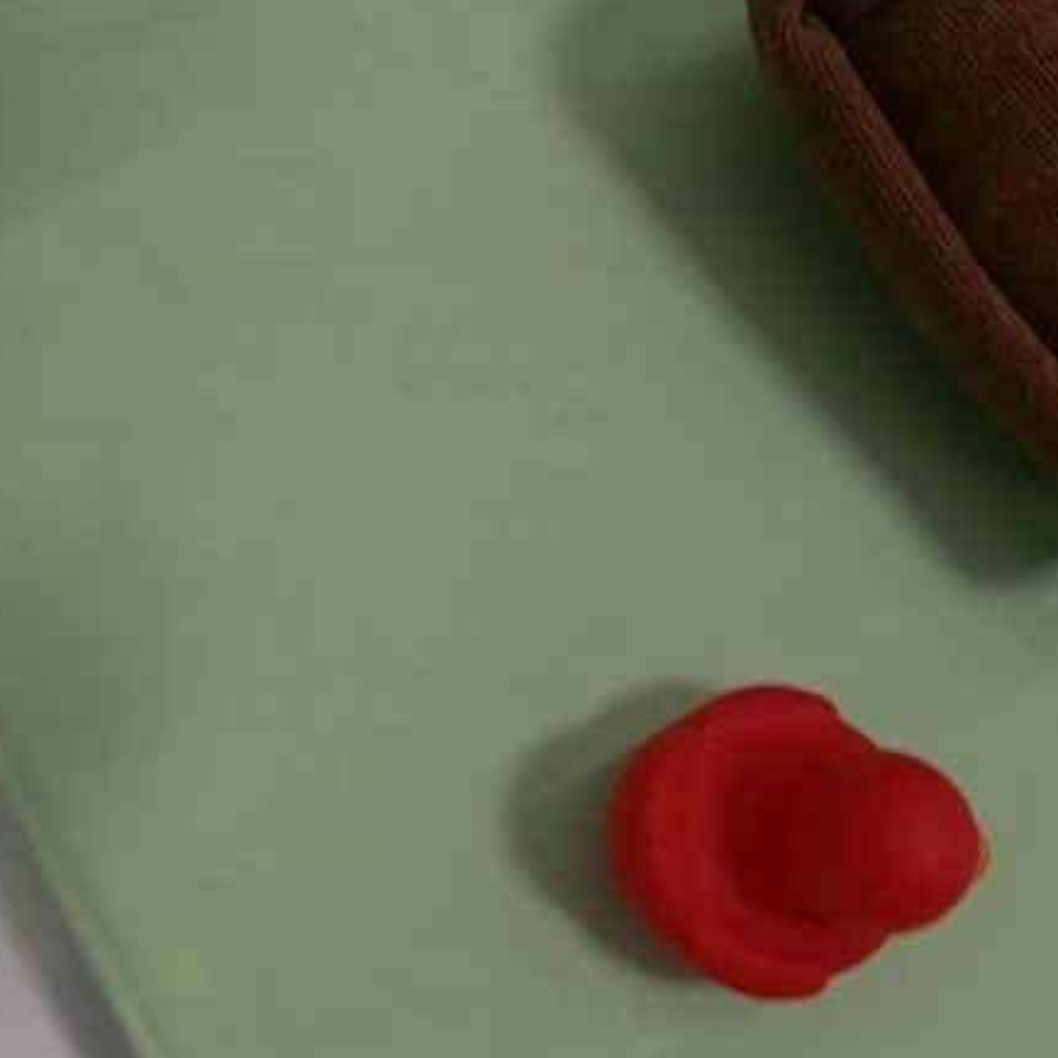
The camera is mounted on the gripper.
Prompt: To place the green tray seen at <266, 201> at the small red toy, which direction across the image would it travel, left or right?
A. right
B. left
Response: A. right

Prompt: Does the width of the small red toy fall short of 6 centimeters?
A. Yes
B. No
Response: A. Yes

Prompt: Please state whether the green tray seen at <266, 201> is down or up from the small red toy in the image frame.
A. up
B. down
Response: A. up

